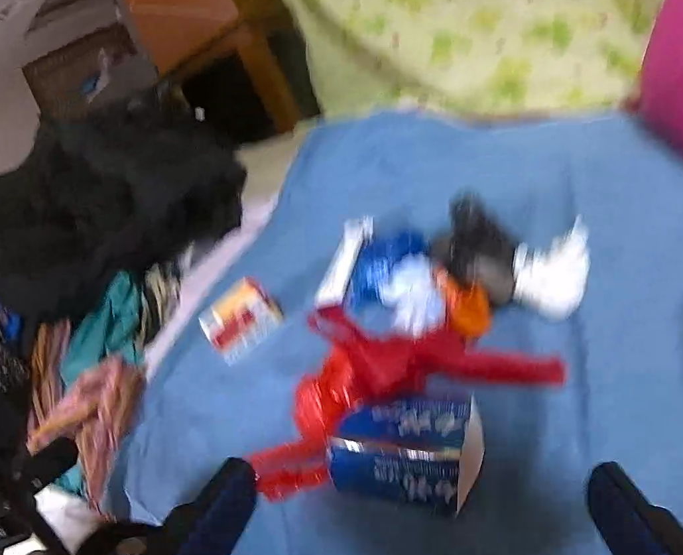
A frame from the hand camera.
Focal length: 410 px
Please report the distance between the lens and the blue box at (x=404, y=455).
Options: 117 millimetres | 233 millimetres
233 millimetres
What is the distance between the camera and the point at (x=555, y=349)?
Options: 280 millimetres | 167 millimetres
280 millimetres
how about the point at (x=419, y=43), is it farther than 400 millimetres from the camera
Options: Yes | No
Yes
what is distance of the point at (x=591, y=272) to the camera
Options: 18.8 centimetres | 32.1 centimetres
32.1 centimetres
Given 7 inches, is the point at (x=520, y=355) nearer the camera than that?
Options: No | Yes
No
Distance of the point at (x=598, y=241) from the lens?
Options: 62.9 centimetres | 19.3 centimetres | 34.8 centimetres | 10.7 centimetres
34.8 centimetres
